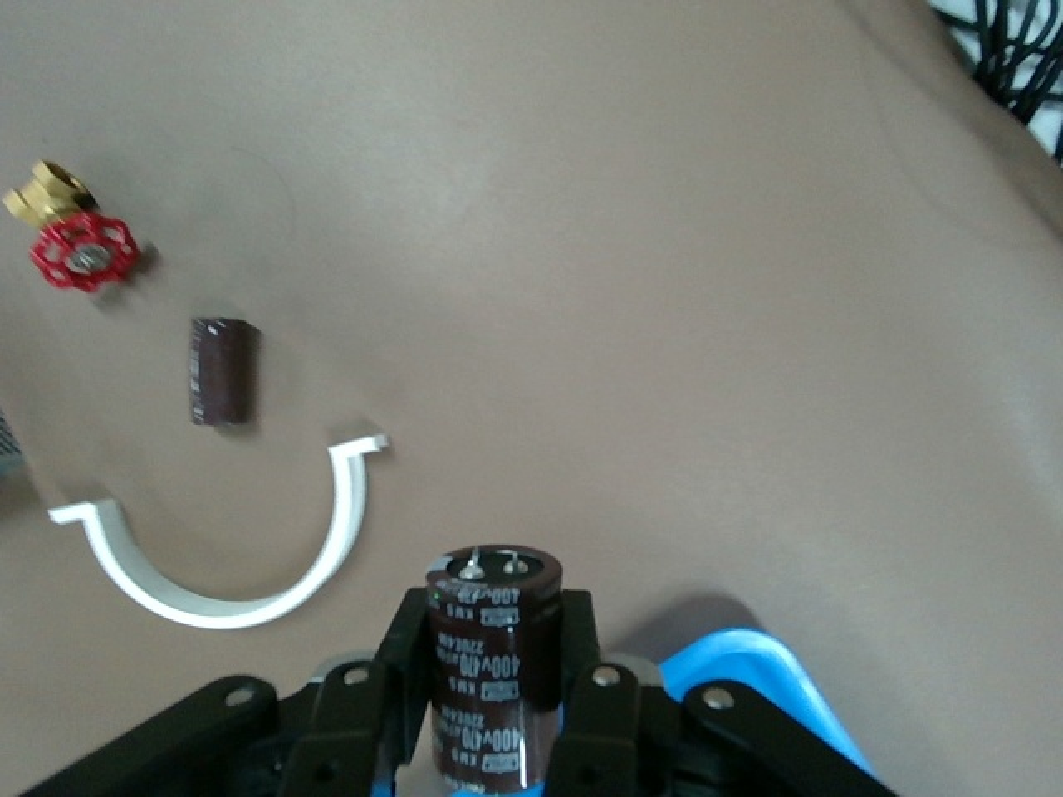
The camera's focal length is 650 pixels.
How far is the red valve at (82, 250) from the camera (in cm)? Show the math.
Real span ~ 4.4 cm
Endpoints: (69, 216), (98, 288)
Span in the image = sqrt((98 - 69)**2 + (288 - 216)**2) = 78 px
Depth = focal length * real span / span in the image = 650 * 4.4 / 78 = 36.7 cm
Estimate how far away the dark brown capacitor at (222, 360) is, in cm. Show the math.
Real span ~ 6.0 cm
Endpoints: (219, 424), (224, 320)
Span in the image = sqrt((224 - 219)**2 + (424 - 320)**2) = 104 px
Depth = focal length * real span / span in the image = 650 * 6.0 / 104 = 37.5 cm
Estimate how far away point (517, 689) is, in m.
0.131
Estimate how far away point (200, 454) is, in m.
0.391
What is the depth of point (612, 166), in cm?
37.1
